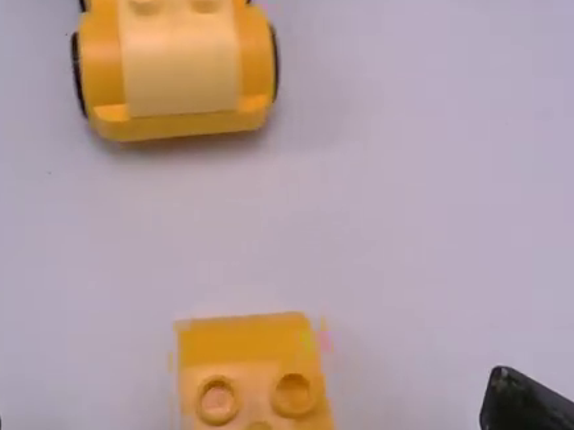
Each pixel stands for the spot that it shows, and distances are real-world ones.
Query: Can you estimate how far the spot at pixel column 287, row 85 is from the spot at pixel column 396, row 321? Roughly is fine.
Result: Just about 9 cm.
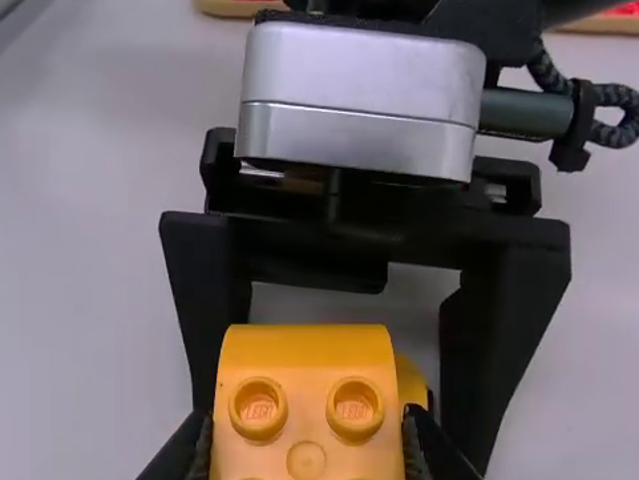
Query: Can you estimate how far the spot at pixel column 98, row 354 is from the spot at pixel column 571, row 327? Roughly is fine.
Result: Just about 18 cm.
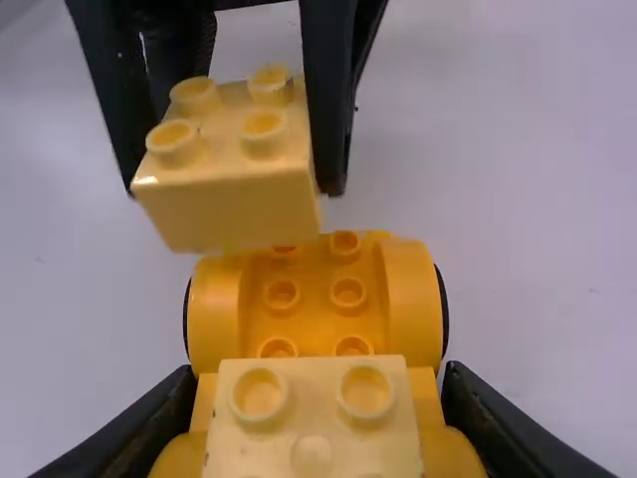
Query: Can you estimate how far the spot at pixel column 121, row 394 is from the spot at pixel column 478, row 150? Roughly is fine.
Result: Just about 16 cm.
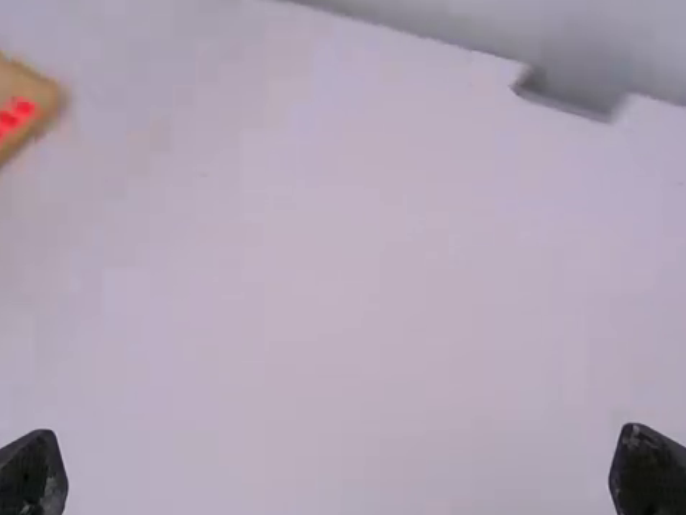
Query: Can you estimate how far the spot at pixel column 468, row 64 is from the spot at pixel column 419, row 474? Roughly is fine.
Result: Just about 28 cm.
